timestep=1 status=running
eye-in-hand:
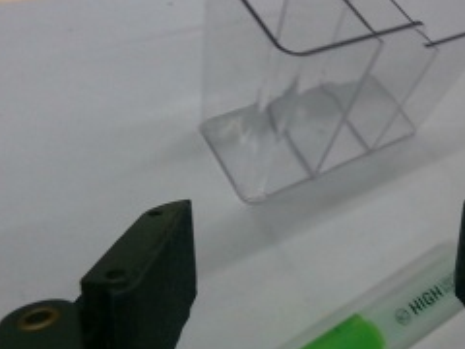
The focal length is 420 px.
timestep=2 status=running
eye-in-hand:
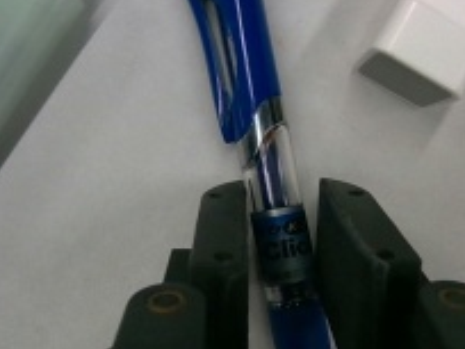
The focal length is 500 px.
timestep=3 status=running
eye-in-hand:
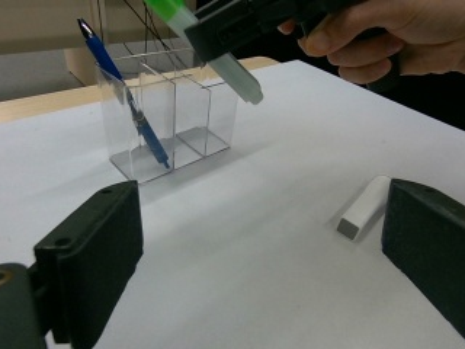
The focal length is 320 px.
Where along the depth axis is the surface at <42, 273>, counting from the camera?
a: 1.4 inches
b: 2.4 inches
b
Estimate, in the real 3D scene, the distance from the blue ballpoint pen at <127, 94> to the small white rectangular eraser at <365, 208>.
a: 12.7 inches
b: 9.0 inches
b
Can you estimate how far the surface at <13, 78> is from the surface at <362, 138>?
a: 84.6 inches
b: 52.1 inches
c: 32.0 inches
a
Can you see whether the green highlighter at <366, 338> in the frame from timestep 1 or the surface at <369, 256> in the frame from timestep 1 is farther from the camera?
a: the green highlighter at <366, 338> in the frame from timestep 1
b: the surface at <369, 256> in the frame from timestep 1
b
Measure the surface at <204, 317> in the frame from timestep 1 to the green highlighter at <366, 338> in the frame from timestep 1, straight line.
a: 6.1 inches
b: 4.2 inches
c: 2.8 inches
c
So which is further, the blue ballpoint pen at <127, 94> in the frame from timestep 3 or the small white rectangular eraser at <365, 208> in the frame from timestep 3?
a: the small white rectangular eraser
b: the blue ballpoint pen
a
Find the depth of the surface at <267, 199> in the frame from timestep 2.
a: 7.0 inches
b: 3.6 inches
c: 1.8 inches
b
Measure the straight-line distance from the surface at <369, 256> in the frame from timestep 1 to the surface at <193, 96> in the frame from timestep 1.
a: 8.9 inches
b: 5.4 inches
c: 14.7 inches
b
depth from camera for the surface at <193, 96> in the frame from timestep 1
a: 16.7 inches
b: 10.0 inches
b
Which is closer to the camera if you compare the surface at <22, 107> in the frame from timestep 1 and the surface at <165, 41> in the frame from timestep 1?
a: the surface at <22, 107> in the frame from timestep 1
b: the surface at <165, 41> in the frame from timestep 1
a
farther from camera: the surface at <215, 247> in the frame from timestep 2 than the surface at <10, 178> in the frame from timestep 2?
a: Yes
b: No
b
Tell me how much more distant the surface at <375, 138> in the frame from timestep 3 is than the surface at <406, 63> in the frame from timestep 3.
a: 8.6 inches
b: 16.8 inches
a
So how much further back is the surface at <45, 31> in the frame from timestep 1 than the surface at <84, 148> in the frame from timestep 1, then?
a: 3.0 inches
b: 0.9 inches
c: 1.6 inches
c
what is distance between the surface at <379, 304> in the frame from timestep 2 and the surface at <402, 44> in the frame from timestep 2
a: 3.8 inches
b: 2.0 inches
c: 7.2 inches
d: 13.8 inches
b
